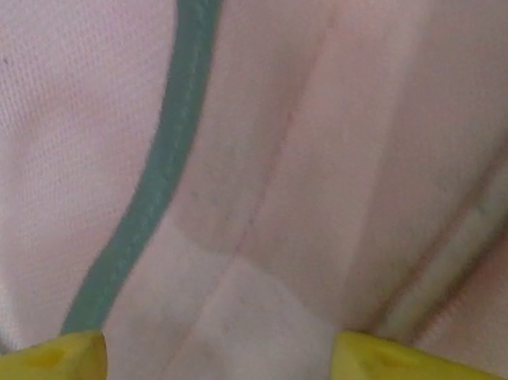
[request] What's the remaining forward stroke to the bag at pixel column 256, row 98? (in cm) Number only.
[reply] 2.5
